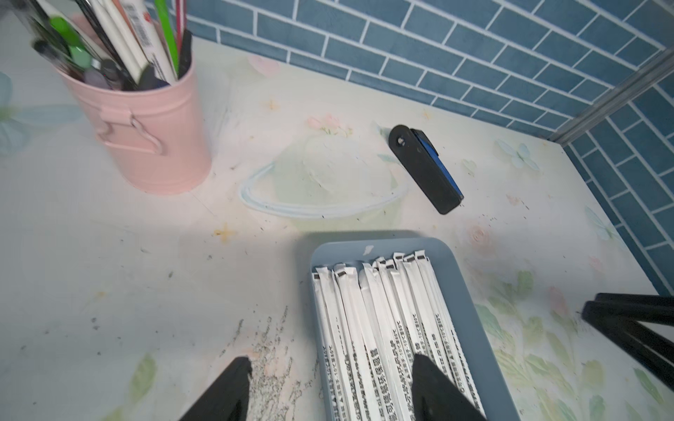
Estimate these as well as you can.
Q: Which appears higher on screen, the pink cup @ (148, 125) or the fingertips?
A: The pink cup @ (148, 125).
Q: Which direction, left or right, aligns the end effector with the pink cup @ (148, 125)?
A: Left.
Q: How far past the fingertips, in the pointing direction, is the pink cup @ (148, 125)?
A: 14.1 cm.
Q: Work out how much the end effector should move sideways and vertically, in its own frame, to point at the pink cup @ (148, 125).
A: Left by 14.5 cm and up by 7.0 cm.
